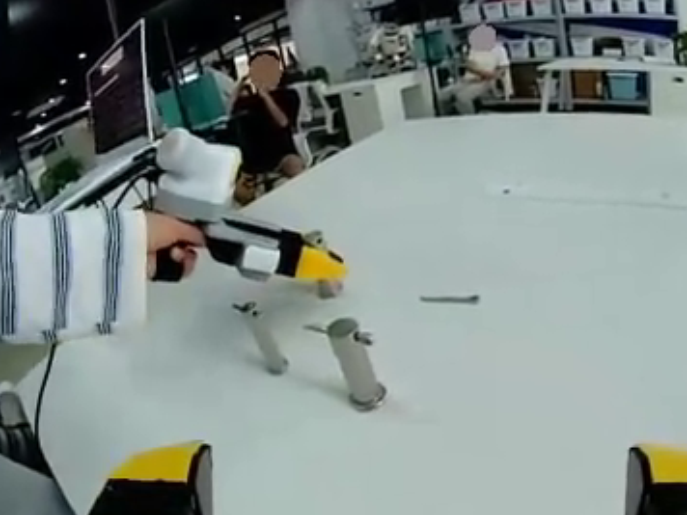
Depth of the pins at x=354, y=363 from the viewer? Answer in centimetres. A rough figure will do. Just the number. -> 25
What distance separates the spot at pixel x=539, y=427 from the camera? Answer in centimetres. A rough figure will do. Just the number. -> 21
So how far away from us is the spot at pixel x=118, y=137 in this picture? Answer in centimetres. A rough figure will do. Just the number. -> 75
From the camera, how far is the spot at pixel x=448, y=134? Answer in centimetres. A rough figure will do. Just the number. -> 91
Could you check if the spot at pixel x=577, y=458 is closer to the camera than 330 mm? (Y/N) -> Y
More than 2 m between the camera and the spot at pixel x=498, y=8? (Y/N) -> Y
